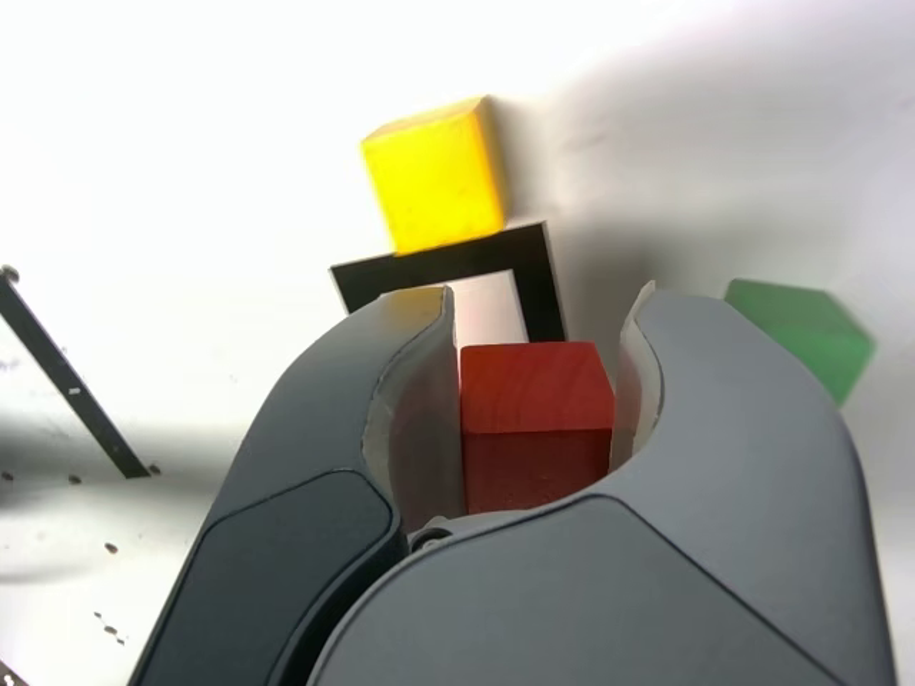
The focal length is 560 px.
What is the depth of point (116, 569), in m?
0.409
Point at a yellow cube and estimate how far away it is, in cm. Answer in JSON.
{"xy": [433, 163], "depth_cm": 18.0}
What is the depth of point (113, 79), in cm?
22.1
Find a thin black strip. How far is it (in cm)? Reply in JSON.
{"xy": [122, 458], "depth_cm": 34.2}
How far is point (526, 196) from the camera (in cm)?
22.2
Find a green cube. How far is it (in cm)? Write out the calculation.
Position in the image: (802, 317)
Edges: (762, 283), (860, 374)
Apparent span = √((860 − 762)² + (374 − 283)²) = 134 px
Actual span ≈ 4.9 cm
Distance from the camera = focal length × actual span ÷ apparent span = 560 × 4.9 ÷ 134 = 20.5 cm
